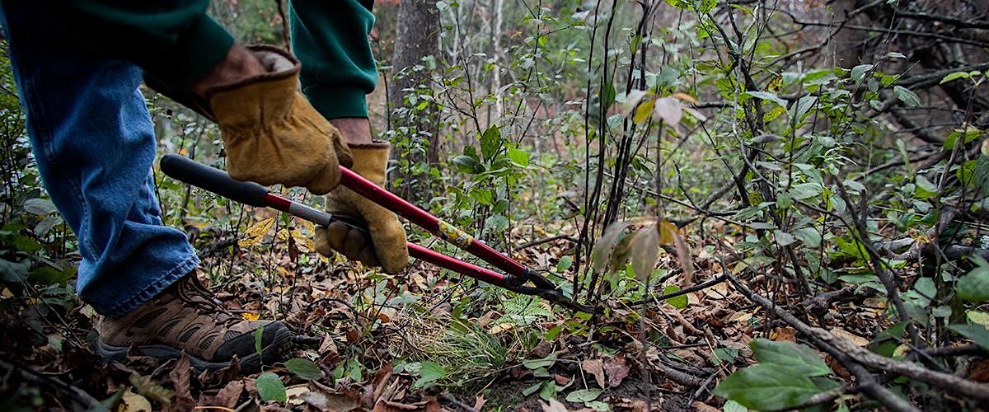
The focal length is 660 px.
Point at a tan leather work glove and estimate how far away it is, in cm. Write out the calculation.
Position in the image: (277, 128)
Endpoints: (237, 81), (328, 189)
Apparent size = √((328 - 237)² + (189 - 81)²) = 141 px
True size ≈ 18.8 cm
Distance = focal length · true size / apparent size = 660 · 18.8 / 141 = 88.0 cm
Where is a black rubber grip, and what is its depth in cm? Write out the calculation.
Position in the image: (213, 180)
Endpoints: (160, 161), (266, 204)
Apparent size = √((266 - 160)² + (204 - 161)²) = 114 px
True size ≈ 17.2 cm
Distance = focal length · true size / apparent size = 660 · 17.2 / 114 = 99.6 cm
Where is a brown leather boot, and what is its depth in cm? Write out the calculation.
Position in the image: (189, 330)
Endpoints: (97, 324), (288, 338)
Apparent size = √((288 - 97)² + (338 - 324)²) = 192 px
True size ≈ 31.5 cm
Distance = focal length · true size / apparent size = 660 · 31.5 / 192 = 108.3 cm
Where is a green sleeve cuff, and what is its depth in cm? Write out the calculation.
Position in the image: (192, 55)
Endpoints: (157, 82), (226, 30)
Apparent size = √((226 - 157)² + (82 - 30)²) = 86 px
True size ≈ 10.5 cm
Distance = focal length · true size / apparent size = 660 · 10.5 / 86 = 80.6 cm
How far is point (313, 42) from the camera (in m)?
1.088
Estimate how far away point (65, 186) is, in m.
0.983
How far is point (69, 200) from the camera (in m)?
0.994
